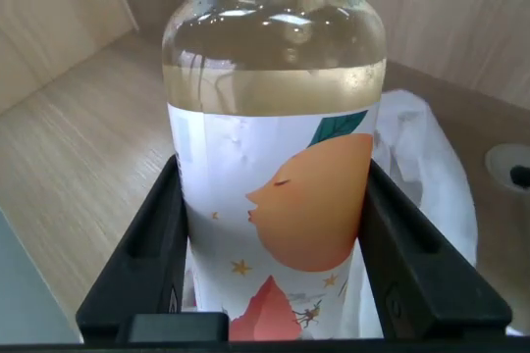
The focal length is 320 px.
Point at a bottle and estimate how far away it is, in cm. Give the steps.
Position in the image: (276, 196)
Edge pixels: (181, 170), (367, 170)
Apparent size = 367 − 181 = 186 px
Real size ≈ 5.3 cm
Depth = focal length × real size / apparent size = 320 × 5.3 / 186 = 9.1 cm
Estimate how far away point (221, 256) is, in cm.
9.7
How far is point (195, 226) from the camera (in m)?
0.10
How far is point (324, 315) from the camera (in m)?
0.11
